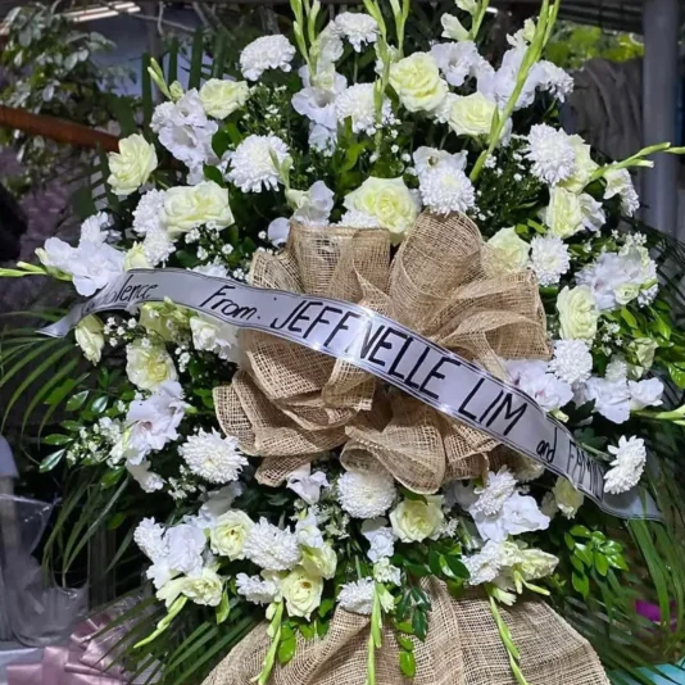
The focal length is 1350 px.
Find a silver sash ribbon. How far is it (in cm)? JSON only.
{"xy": [380, 362], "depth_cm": 161.2}
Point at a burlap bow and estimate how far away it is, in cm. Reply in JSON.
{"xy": [349, 398], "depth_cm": 167.9}
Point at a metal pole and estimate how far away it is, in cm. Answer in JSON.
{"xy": [661, 105], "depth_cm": 298.1}
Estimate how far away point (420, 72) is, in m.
1.658
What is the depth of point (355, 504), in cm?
171.0
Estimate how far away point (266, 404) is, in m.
1.726
